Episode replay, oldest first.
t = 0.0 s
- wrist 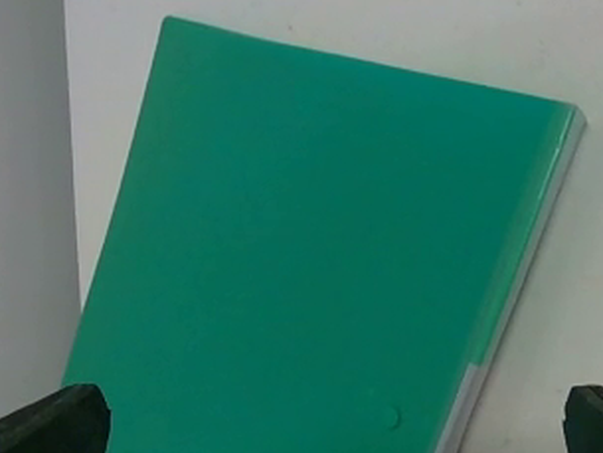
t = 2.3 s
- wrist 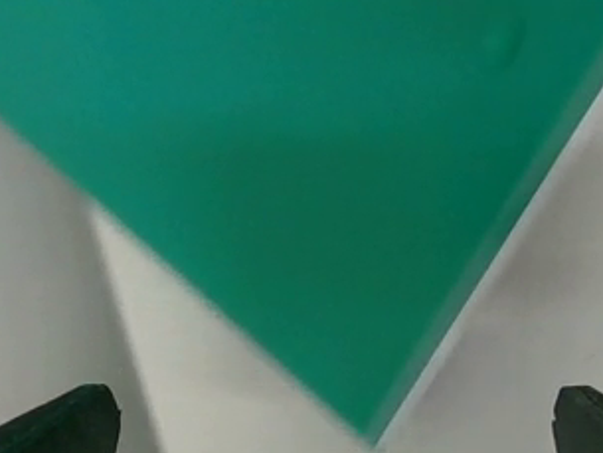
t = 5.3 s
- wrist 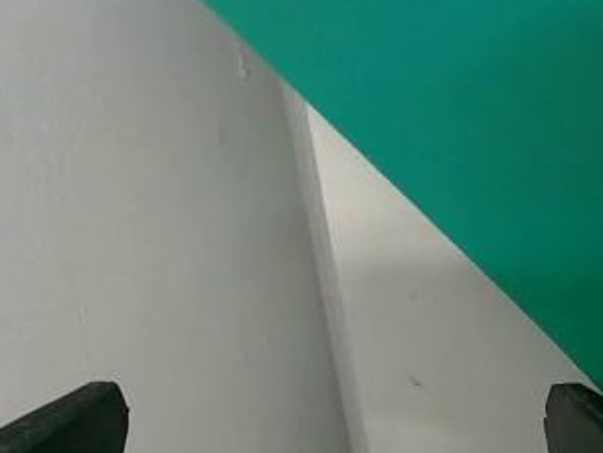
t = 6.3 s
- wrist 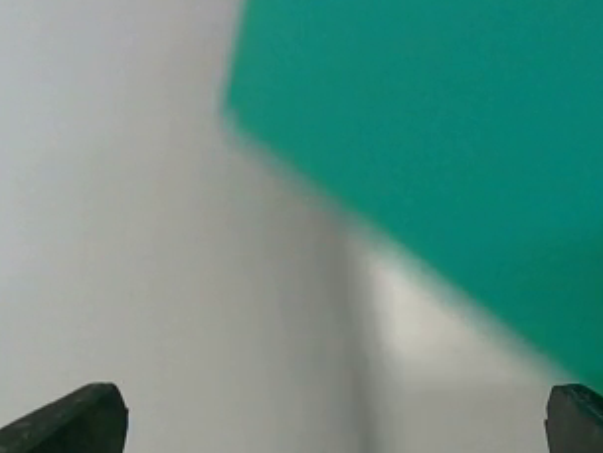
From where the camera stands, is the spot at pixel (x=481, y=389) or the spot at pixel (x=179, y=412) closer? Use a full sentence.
Checking the spot at pixel (x=481, y=389) against the spot at pixel (x=179, y=412), the one with less depth is the spot at pixel (x=481, y=389).
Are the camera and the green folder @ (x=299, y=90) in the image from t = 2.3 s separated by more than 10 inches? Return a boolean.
false
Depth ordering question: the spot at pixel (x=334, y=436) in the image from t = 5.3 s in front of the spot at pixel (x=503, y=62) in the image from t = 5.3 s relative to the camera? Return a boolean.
false
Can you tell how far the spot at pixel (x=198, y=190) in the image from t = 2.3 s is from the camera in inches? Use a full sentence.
The depth of the spot at pixel (x=198, y=190) in the image from t = 2.3 s is 8.9 inches.
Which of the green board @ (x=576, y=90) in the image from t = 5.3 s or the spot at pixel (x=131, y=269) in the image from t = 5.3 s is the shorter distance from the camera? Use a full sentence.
Between the spot at pixel (x=131, y=269) in the image from t = 5.3 s and the green board @ (x=576, y=90) in the image from t = 5.3 s, the nearer to the camera turns out to be the green board @ (x=576, y=90) in the image from t = 5.3 s.
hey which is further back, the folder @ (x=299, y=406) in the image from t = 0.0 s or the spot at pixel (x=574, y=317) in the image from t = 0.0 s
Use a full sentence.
Of the folder @ (x=299, y=406) in the image from t = 0.0 s and the spot at pixel (x=574, y=317) in the image from t = 0.0 s, the one farther from the camera is the folder @ (x=299, y=406) in the image from t = 0.0 s.
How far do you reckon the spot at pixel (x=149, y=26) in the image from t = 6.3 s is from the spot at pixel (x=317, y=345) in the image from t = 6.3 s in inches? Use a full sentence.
The segment joining the spot at pixel (x=149, y=26) in the image from t = 6.3 s and the spot at pixel (x=317, y=345) in the image from t = 6.3 s has a length of 6.4 inches.
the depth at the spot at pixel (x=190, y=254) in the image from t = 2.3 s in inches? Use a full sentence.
Relative to the camera, the spot at pixel (x=190, y=254) in the image from t = 2.3 s sits at a depth of 9.2 inches.
